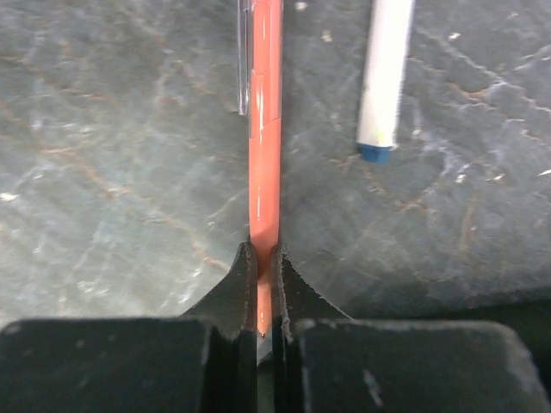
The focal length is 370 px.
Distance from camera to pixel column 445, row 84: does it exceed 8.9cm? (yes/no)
Yes

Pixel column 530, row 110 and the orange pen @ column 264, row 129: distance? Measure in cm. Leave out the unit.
10.2

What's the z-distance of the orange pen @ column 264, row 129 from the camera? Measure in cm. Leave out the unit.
12.7

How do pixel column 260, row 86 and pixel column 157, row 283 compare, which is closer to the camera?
pixel column 260, row 86

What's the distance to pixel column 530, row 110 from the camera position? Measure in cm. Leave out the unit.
14.1

